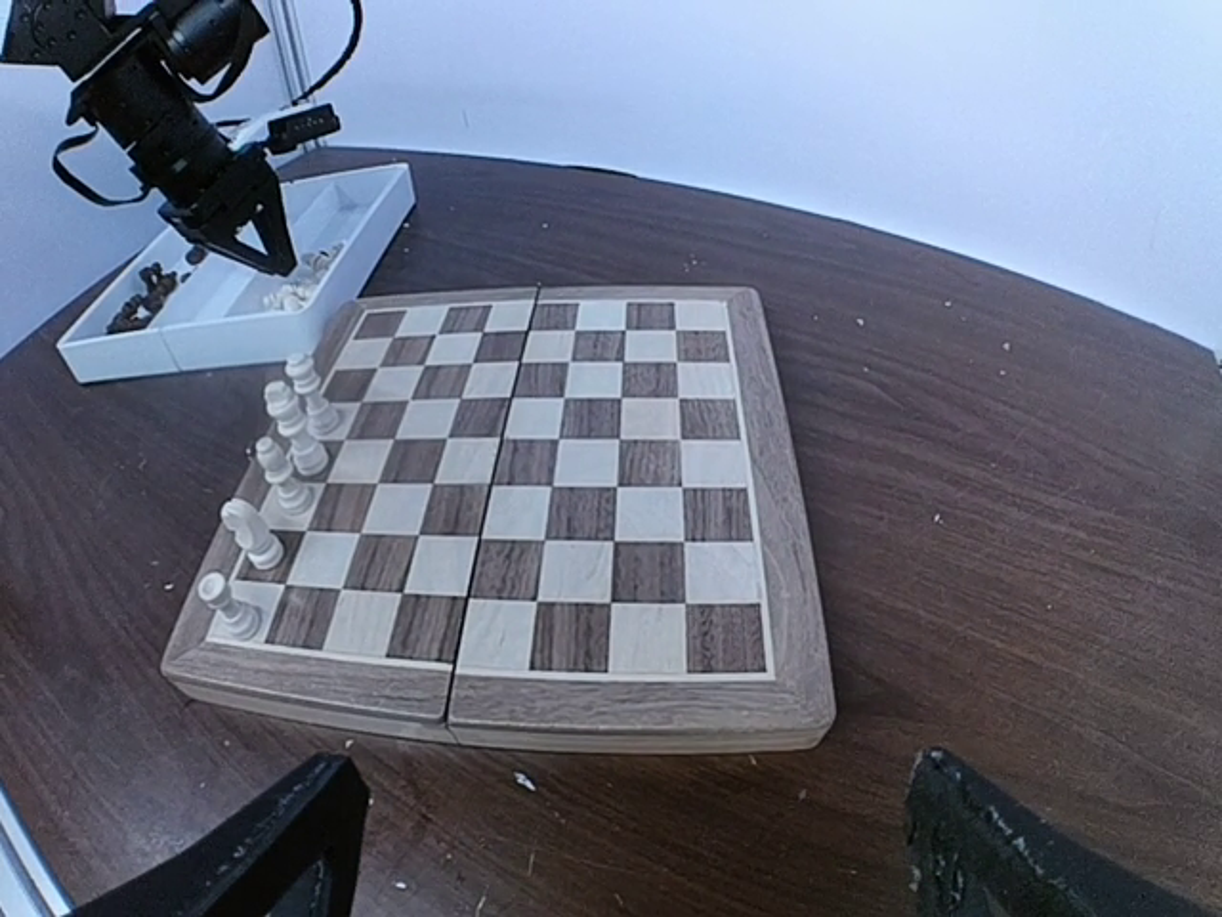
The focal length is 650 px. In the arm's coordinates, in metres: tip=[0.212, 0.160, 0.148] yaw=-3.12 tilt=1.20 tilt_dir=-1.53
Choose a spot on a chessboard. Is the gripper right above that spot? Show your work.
Chessboard: at (548, 549)
Spot straight below the gripper: (645, 894)
Offset right in the picture ≈ -0.038 m
Offset up in the picture ≈ 0.138 m
Picture right, in the arm's axes = (cos(yaw), sin(yaw)) = (cos(-3.12), sin(-3.12)) = (-1.000, -0.022)
Picture up, in the arm's axes = (-sin(yaw), cos(yaw)) = (0.022, -1.000)
Move = offset right × picture right + offset up × picture up = -0.038 × (-1.000, -0.022) + 0.138 × (0.022, -1.000) = (0.041, -0.137) m
New position = tip + move = (0.212, 0.160) + (0.041, -0.137) = (0.253, 0.023) m
Length of the move = √(0.041² + (-0.137)²) = 0.143 m
Lined up (within 0.02 m)? 0.143 ≥ 0.02, so no
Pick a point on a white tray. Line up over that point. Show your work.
White tray: at (214, 323)
Spot straight below the gripper: (645, 894)
Offset right in the picture ≈ -0.292 m
Offset up in the picture ≈ 0.314 m
Picture right, in the arm's axes = (cos(yaw), sin(yaw)) = (cos(-3.12), sin(-3.12)) = (-1.000, -0.022)
Picture up, in the arm's axes = (-sin(yaw), cos(yaw)) = (0.022, -1.000)
Move = offset right × picture right + offset up × picture up = -0.292 × (-1.000, -0.022) + 0.314 × (0.022, -1.000) = (0.299, -0.308) m
New position = tip + move = (0.212, 0.160) + (0.299, -0.308) = (0.511, -0.148) m
Length of the move = √(0.299² + (-0.308)²) = 0.429 m
Lined up before the move (within 0.02 m)? 0.429 ≥ 0.02, so no
